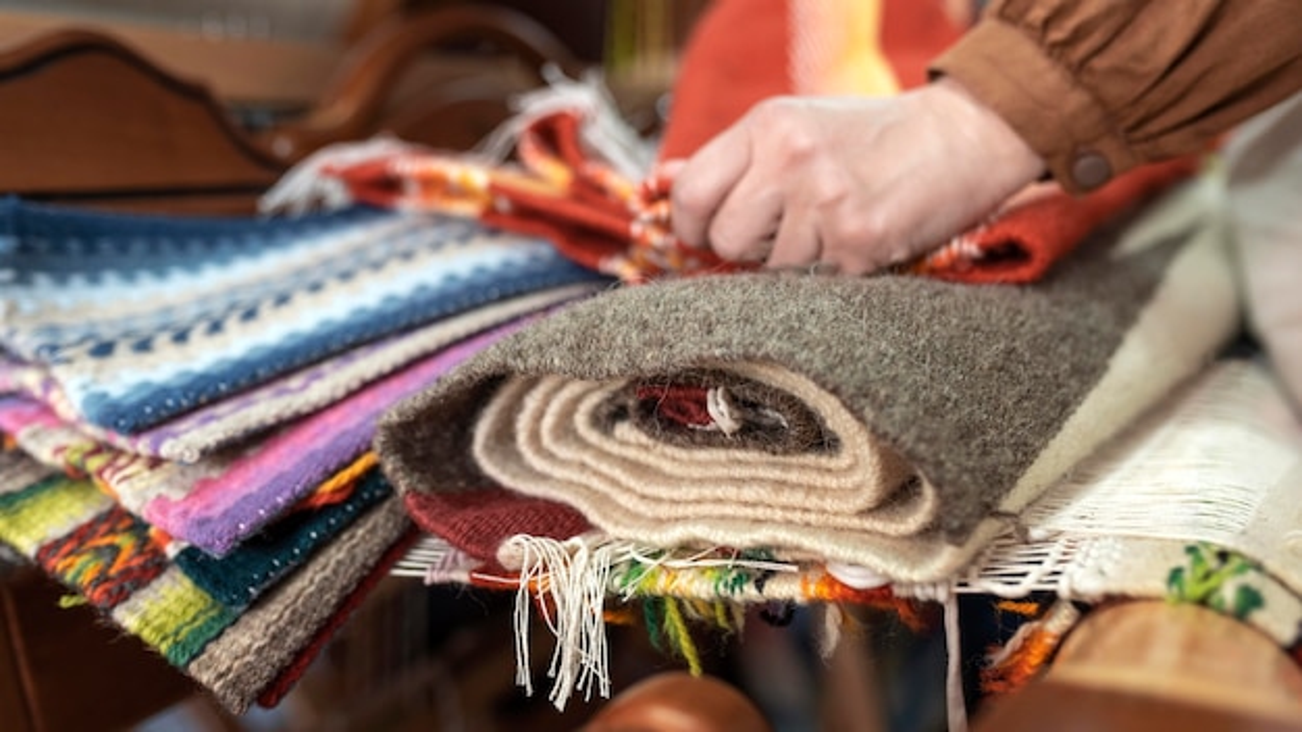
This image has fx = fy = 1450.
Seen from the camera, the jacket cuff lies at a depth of 0.602 metres.
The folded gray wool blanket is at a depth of 0.497 metres.
